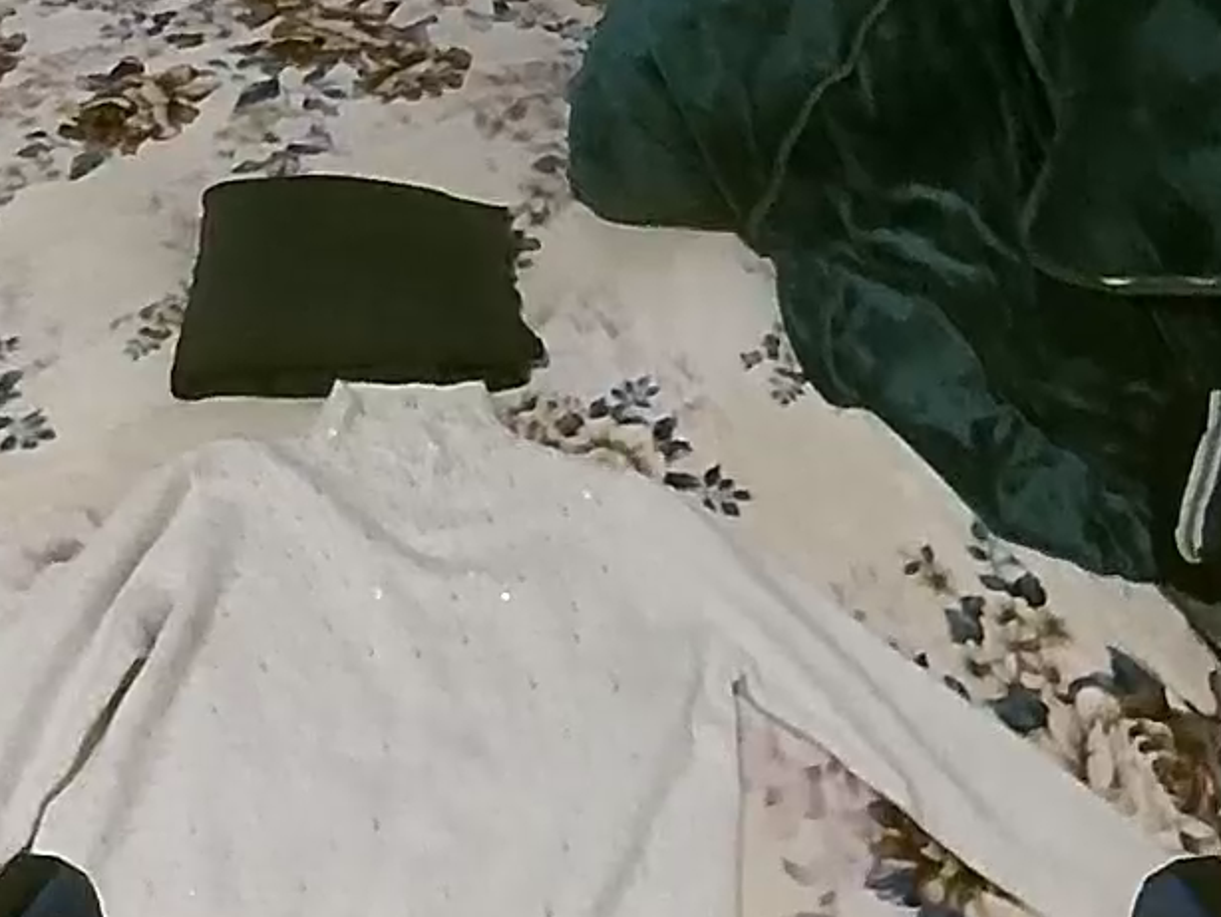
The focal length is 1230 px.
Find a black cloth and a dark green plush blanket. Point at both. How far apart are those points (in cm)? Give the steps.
Black cloth: pixel (323, 277), depth ~ 107.2 cm
Dark green plush blanket: pixel (1029, 90), depth ~ 111.2 cm
Offset in the image plane ~ 69.9 cm
Depth offset = 111.2 - 107.2 = 4.0 cm
Distance = sqrt(offset in the image plane**2 + depth offset**2) = sqrt(69.9**2 + 4.0**2) = 70.0 cm
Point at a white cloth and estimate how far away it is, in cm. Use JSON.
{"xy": [378, 709], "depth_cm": 82.5}
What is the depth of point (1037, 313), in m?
1.071
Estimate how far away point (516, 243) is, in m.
1.169
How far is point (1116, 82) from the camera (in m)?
1.036
